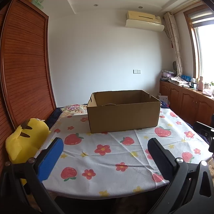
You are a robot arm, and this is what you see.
Prompt: The strawberry-print tablecloth at (107, 158) from the spot at pixel (110, 31), distance, in feet?
Response: 7.3 feet.

Prompt: The spot at pixel (126, 72) from the spot at pixel (154, 34), distance, in feet?
Response: 4.0 feet.

Prompt: The spot at pixel (57, 166) from the spot at pixel (50, 66), distance, in feet?
Response: 7.4 feet.

Prompt: The spot at pixel (101, 51) from the spot at pixel (88, 77), distance, in feet?
Response: 2.0 feet.

Prompt: Give me the depth of the spot at pixel (126, 72). In feet, please.
Response: 6.7 feet.

Prompt: Camera-to-strawberry-print tablecloth at (107, 158) range, in feet?
Response: 0.9 feet.

Prompt: Compute the depth of the spot at pixel (110, 31) in camera coordinates. In feet, please.
Response: 5.5 feet.

